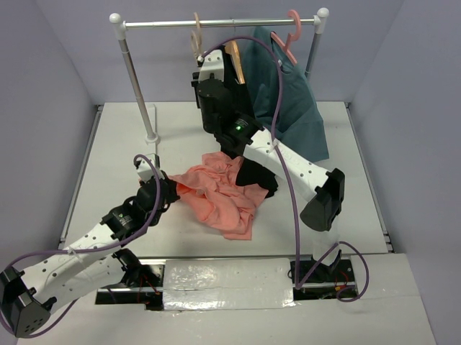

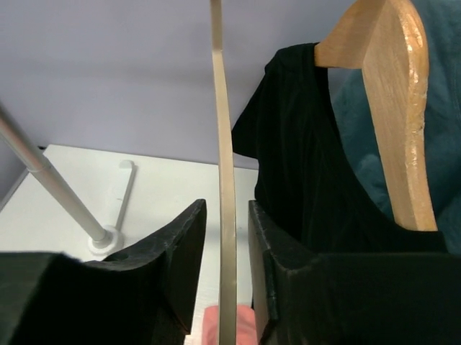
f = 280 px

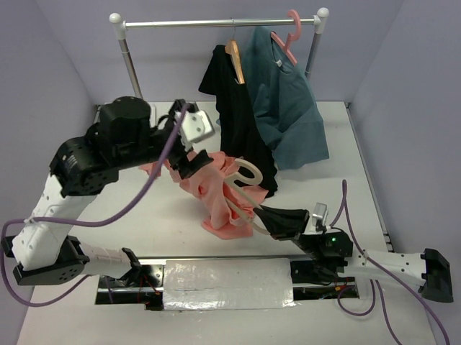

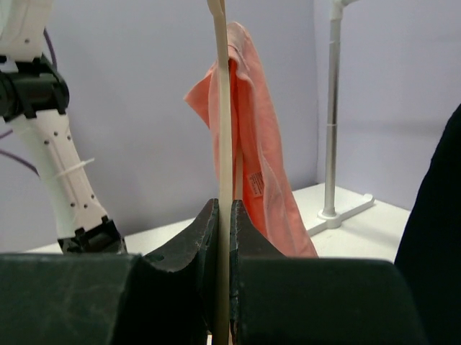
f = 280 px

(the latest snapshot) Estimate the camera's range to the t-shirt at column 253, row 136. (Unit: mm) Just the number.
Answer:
187
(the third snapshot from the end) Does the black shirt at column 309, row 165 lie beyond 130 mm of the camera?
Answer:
Yep
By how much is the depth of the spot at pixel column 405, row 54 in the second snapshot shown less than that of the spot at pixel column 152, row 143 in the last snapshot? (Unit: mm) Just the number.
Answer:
639
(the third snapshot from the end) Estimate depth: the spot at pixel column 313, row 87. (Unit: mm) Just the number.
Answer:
247
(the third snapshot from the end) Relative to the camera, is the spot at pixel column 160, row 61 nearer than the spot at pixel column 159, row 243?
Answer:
Nope
